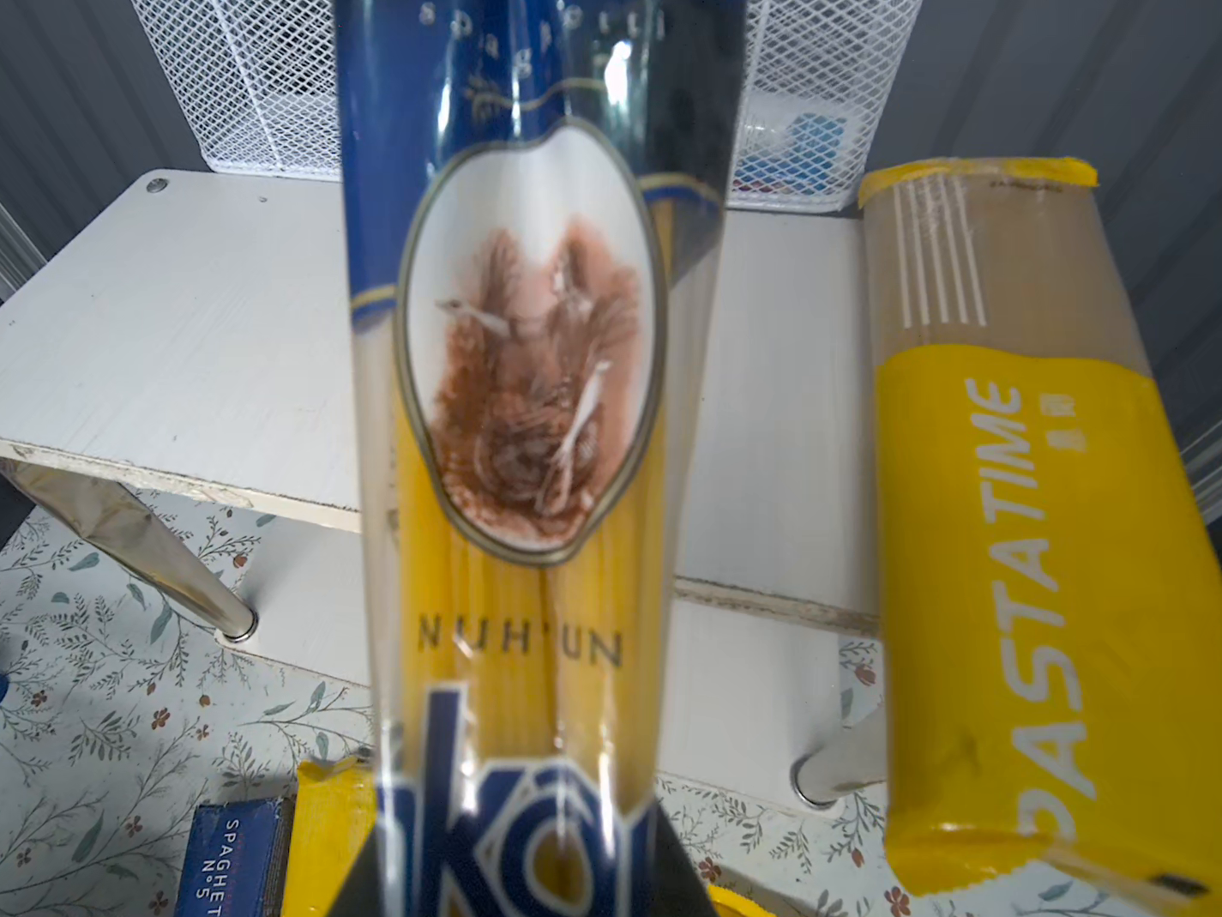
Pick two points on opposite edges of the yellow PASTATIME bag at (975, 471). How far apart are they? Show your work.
True span ≈ 26.1 cm
Edge pixels: (874, 174), (1121, 897)
Apparent span = sqrt((1121 - 874)^2 + (897 - 174)^2) = 764 px
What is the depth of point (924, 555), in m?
0.161
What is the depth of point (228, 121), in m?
0.338
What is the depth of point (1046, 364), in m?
0.190
